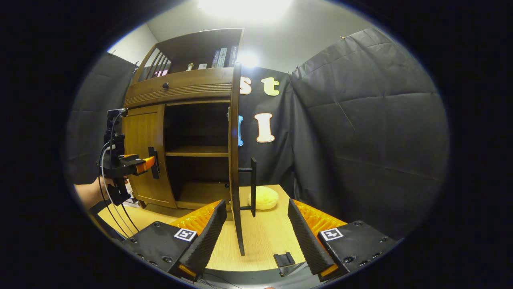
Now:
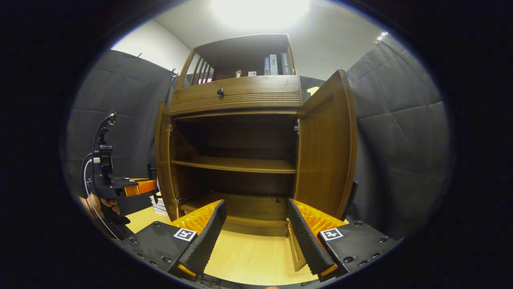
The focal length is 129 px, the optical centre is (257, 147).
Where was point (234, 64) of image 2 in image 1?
[189, 56]
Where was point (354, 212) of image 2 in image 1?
[308, 197]
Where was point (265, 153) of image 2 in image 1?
[211, 141]
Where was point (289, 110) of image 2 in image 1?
[224, 99]
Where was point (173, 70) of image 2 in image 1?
[136, 63]
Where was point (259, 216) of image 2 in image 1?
[208, 201]
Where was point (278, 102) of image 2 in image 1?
[213, 92]
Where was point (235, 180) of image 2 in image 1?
[187, 168]
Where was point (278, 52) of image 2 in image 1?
[230, 46]
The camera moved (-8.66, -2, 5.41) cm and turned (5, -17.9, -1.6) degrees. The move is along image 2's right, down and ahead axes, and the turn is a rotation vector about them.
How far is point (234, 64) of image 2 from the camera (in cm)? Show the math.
Match in image 1: (189, 56)
Lens distortion: too large to triangulate
Depth by eye ≈ 72.9 cm
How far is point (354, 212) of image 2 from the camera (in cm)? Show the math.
Match in image 1: (308, 197)
Lens distortion: too large to triangulate
Depth by eye ≈ 64.0 cm
